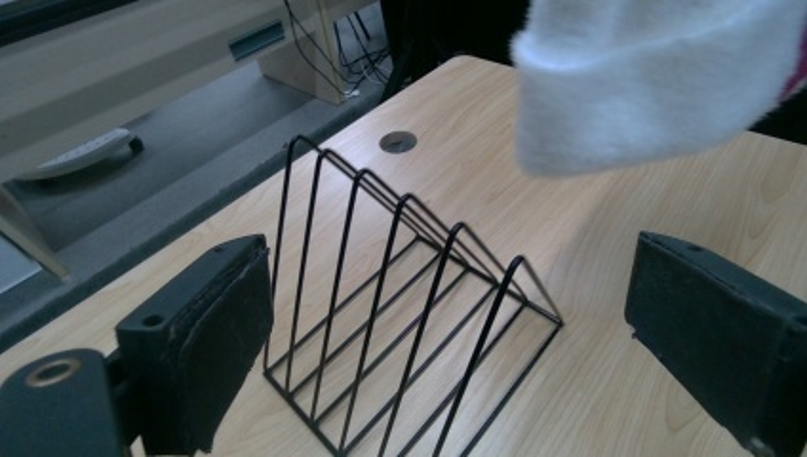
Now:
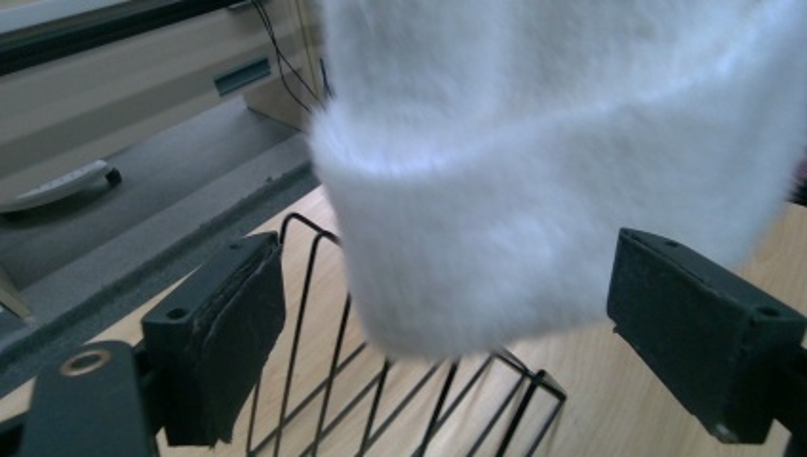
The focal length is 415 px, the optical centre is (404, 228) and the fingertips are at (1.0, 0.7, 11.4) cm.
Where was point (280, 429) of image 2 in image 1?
[292, 352]
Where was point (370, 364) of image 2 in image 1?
[364, 308]
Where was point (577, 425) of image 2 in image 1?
[572, 349]
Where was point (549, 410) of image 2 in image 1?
[544, 337]
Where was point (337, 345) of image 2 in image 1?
[334, 290]
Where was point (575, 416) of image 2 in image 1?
[570, 341]
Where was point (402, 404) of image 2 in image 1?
[393, 344]
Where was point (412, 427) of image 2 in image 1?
[400, 364]
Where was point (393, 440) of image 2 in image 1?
[384, 373]
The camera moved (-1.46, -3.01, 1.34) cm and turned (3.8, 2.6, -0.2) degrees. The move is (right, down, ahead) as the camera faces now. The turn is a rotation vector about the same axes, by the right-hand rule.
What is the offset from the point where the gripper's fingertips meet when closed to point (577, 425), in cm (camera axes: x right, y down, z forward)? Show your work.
In image 1: (572, 349)
Lens distortion: small
With the camera's turn undone = (572, 349) rotated by (-3.8, -2.6, 0.2) degrees = (553, 378)
Disparity in y = 378 - 425 = -47 px
Pixels from centre = 378 - 228 = 150 px
Depth = (focal length * move down - pixels from centre * move ahead) / disparity = (415 * (-3.01) - 150 * 1.34) / (-47) = (-1249.15 - 201) / (-47) = -1450.15 / (-47) = 30.9 cm
Right of the camera ≈ 13.1 cm
Down from the camera ≈ 14.8 cm
Offset = (right, down, depth) - fingertips = (13.1, 14.8, 30.9) - (1.0, 0.7, 11.4) = (12.1, 14.1, 19.5) cm
Would the fingertips close on that exact spot? no
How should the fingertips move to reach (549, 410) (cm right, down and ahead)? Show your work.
In image 1: (544, 337)
Lens distortion: small
With the camera's turn undone = (544, 337) rotated by (-3.8, -2.6, 0.2) degrees = (525, 366)
Disparity in y = 366 - 410 = -44 px
Pixels from centre = 366 - 228 = 138 px
Depth = (focal length * move down - pixels from centre * move ahead) / disparity = (415 * (-3.01) - 138 * 1.34) / (-44) = (-1249.15 - 184.92) / (-44) = -1434.07 / (-44) = 32.6 cm
Right of the camera = (x - centre x) * depth / focal length = (549 - 404) * 32.6 / 415 = 11.4 cm
Down from the camera = (y - centre y) * depth / focal length = (410 - 228) * 32.6 / 415 = 14.3 cm
Offset = (right, down, depth) - fingertips = (11.4, 14.3, 32.6) - (1.0, 0.7, 11.4) = (10.4, 13.6, 21.2) cm
Would the fingertips close on that exact spot? no
